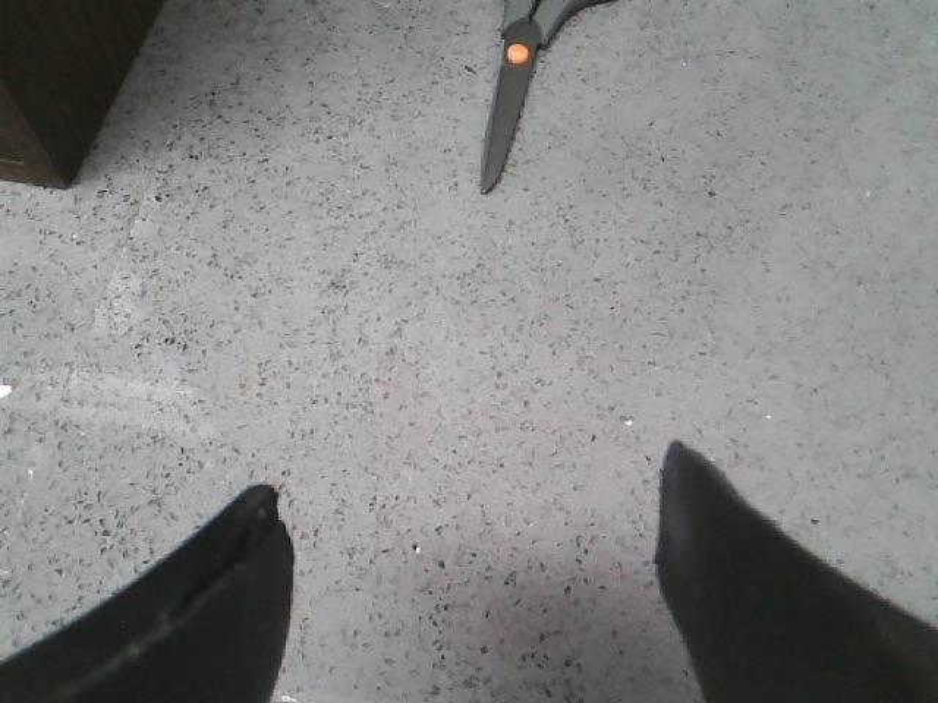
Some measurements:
(1) need to line up on the scissors @ 522,32, how much each way
I need it in centimeters.
Solution: right: 2.3 centimeters and up: 8.4 centimeters
(2) Quick check: fingertips to the scissors @ 522,32, along the approach axis, how far (centimeters)?
Solution: 27.8 centimeters
